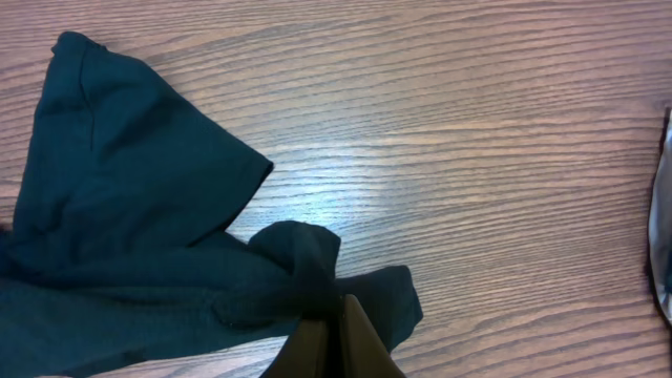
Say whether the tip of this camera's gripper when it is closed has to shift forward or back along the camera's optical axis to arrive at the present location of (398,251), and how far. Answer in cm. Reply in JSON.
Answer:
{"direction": "forward", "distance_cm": 18.3}

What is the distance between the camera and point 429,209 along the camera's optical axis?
0.286 metres

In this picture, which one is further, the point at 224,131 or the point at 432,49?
the point at 432,49

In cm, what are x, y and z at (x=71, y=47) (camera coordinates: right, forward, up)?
(-22.3, 28.8, 11.9)

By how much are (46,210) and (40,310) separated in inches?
2.93

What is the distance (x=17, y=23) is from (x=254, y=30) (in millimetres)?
215

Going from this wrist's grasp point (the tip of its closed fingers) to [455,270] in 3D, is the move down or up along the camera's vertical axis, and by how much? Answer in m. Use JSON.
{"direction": "down", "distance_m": 0.032}

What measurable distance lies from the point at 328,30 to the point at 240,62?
0.087m

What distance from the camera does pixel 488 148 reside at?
301mm

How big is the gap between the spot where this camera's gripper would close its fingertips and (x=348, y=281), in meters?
0.176

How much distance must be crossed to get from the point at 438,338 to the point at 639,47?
0.344m

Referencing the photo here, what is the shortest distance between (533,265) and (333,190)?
0.177 m

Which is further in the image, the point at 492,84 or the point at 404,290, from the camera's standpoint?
the point at 492,84

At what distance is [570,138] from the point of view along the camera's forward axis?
30.7 centimetres

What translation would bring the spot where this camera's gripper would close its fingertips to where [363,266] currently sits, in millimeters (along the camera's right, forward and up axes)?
(25, 179, -28)

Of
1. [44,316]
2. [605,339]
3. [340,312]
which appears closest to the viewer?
[340,312]

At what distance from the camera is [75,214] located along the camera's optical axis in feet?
0.866

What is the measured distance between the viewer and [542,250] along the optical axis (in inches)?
11.12

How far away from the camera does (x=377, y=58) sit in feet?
1.041

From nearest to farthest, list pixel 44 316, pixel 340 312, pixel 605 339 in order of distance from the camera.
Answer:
1. pixel 340 312
2. pixel 44 316
3. pixel 605 339

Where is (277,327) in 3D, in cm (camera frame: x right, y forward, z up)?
(-4.2, 25.6, -10.5)

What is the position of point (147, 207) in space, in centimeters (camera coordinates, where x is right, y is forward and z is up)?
(-14.7, 26.8, -1.6)

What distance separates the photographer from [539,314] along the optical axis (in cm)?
27.1

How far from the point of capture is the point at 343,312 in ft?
0.258

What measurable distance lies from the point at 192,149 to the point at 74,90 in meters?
0.109

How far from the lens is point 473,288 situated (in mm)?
273

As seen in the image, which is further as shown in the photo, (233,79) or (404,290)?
(233,79)
